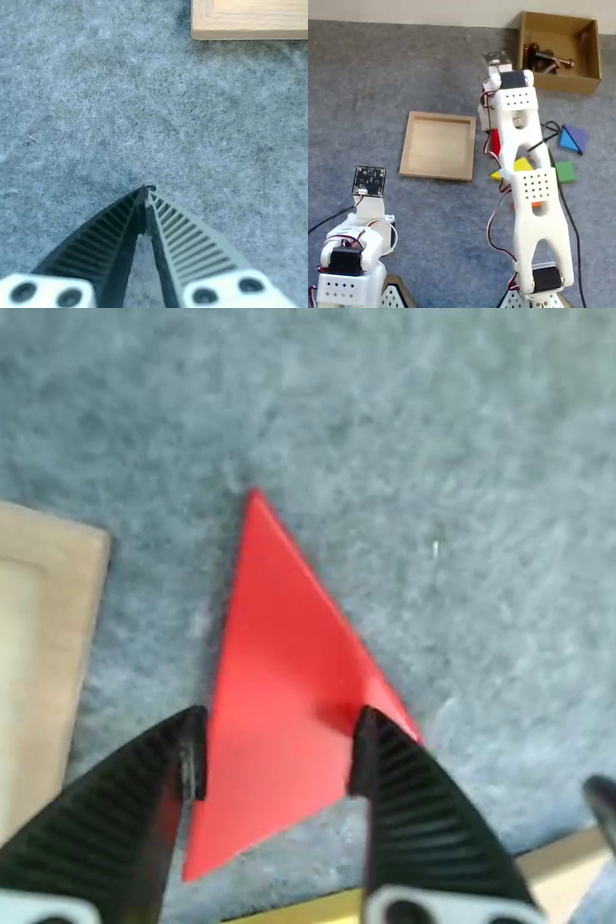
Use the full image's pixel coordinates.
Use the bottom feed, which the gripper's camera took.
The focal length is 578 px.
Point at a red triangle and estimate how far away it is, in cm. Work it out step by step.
Position in the image: (284, 693)
Endpoints: (214, 684), (408, 717)
Size in pixels = sqrt((408 - 214)**2 + (717 - 684)**2) = 197 px
Physical size ~ 4.5 cm
Depth = focal length * physical size / size in pixels = 578 * 4.5 / 197 = 13.2 cm
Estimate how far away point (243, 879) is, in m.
0.15
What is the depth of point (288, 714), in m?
0.13
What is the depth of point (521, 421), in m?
0.12
